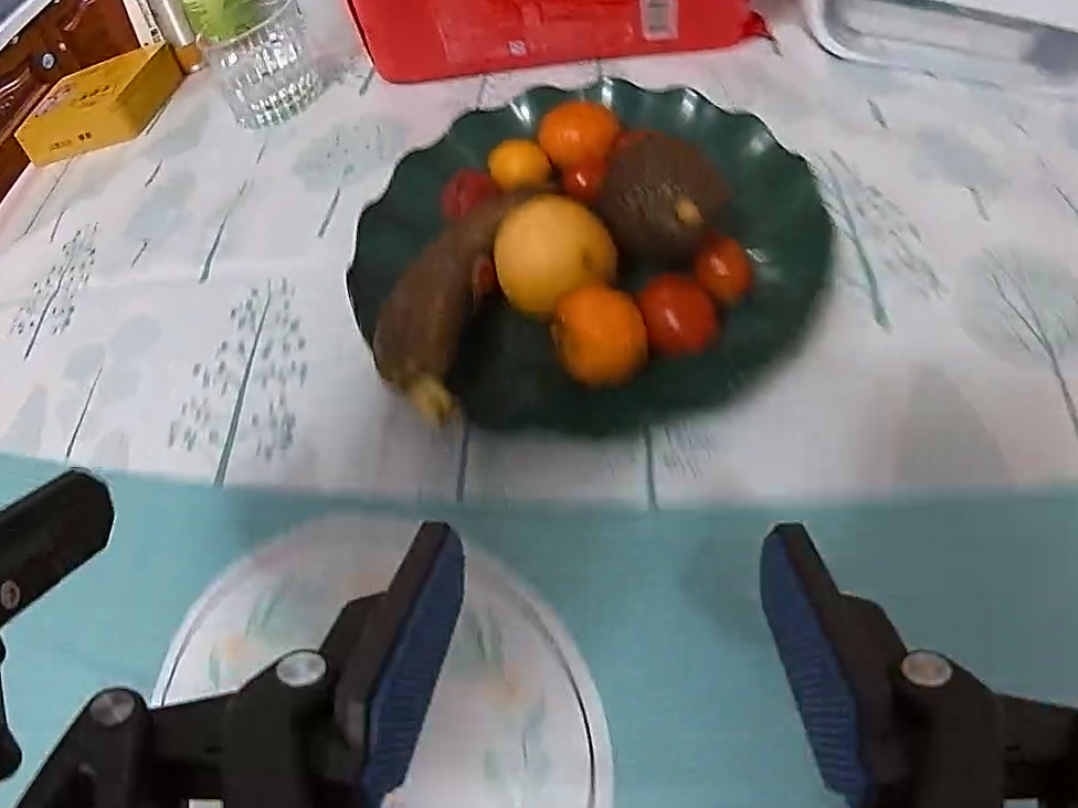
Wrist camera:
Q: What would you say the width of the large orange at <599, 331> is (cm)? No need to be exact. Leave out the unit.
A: 4
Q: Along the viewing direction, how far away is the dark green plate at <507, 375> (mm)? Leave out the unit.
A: 300
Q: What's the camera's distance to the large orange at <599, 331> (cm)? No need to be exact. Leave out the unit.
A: 28
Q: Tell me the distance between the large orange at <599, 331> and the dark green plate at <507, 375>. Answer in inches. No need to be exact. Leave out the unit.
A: 2
